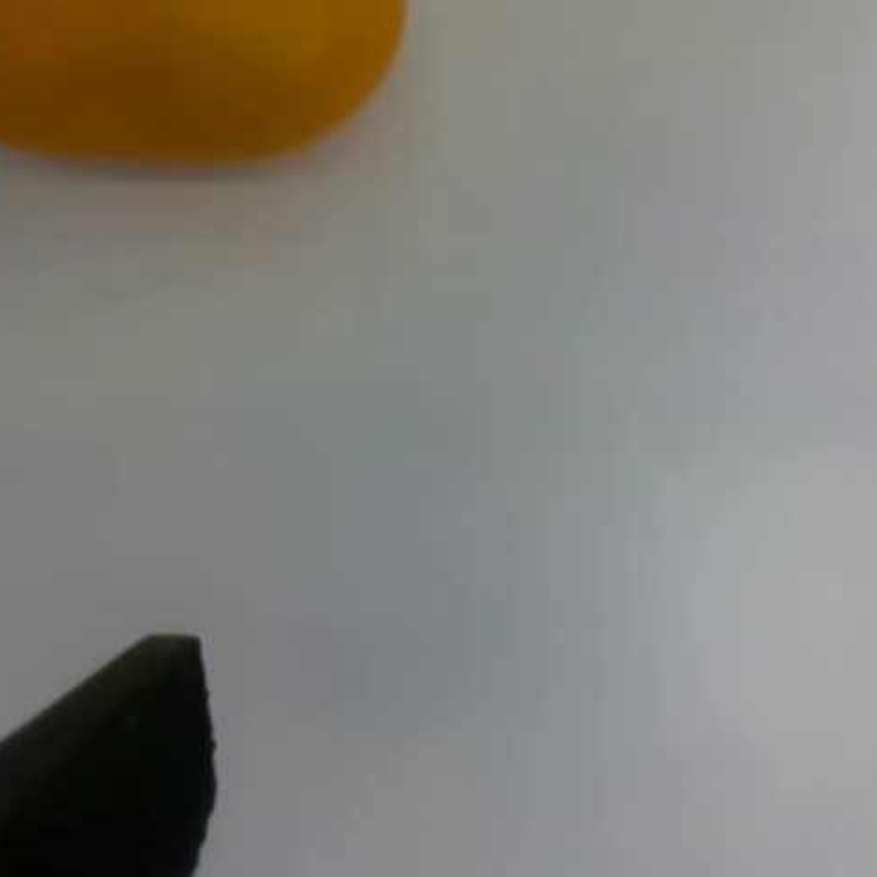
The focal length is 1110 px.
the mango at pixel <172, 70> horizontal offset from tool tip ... Left by 9.5 centimeters
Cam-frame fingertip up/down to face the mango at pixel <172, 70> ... Up
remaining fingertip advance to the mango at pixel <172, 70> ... 19.9 centimeters
